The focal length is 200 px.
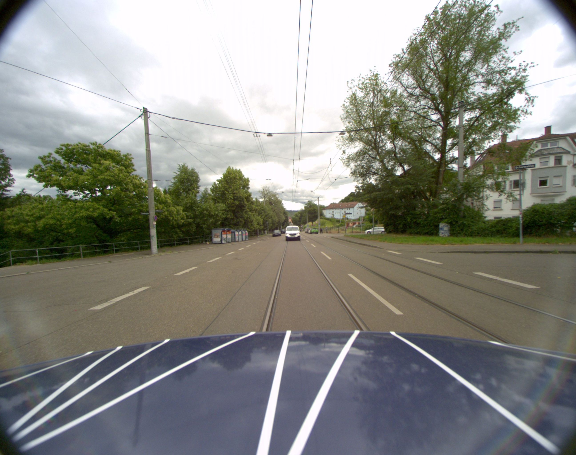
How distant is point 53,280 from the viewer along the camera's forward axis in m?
8.19

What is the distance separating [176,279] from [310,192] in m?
33.2

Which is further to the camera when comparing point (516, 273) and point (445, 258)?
point (445, 258)

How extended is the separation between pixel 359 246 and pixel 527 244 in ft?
29.7

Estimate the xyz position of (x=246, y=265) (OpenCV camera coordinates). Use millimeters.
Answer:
(-1999, 1659, 9397)

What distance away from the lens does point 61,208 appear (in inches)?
596

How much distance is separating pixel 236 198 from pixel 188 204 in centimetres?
971

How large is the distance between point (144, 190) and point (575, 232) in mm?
29258

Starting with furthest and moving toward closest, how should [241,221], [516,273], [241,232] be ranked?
1. [241,221]
2. [241,232]
3. [516,273]

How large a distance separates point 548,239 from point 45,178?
32488 millimetres

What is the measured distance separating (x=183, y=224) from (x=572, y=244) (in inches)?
1169

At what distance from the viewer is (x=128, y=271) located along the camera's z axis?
9.31m

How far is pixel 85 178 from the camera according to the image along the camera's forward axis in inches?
575

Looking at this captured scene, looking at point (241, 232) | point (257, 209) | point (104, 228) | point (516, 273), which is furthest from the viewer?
point (257, 209)

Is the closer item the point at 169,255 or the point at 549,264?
the point at 549,264

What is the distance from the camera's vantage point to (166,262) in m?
11.7

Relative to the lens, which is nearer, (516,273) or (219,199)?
(516,273)

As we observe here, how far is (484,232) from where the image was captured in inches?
580

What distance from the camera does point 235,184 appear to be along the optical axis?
34477mm

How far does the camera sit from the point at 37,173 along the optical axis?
1514 centimetres

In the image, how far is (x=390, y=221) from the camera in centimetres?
2341

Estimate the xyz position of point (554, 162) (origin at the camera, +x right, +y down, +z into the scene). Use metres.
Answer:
(39.78, -10.12, 30.34)

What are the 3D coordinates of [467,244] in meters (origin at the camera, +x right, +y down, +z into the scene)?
(10.25, 0.87, 11.62)
